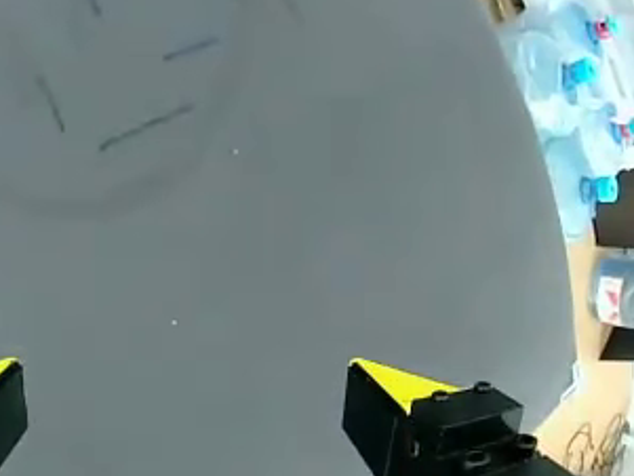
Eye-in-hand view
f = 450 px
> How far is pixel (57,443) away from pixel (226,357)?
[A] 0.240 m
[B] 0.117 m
B
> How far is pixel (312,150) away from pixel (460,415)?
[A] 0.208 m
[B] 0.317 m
A
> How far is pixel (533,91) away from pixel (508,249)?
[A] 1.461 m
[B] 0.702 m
B
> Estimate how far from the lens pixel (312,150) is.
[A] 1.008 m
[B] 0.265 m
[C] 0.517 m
B
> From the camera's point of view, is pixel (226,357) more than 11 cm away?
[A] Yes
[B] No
A
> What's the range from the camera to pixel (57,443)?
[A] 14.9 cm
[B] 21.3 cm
B
